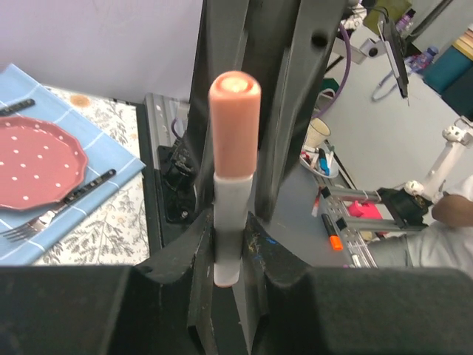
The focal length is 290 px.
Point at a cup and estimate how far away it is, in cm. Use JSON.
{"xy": [319, 131], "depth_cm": 89.7}
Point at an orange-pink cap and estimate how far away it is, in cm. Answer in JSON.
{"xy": [235, 92], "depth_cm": 8.4}
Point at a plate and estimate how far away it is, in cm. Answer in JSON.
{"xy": [43, 160], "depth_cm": 50.1}
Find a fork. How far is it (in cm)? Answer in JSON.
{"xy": [35, 225], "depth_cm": 43.4}
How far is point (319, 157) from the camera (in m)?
0.918
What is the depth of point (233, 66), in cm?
12.3
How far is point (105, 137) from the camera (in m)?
0.593
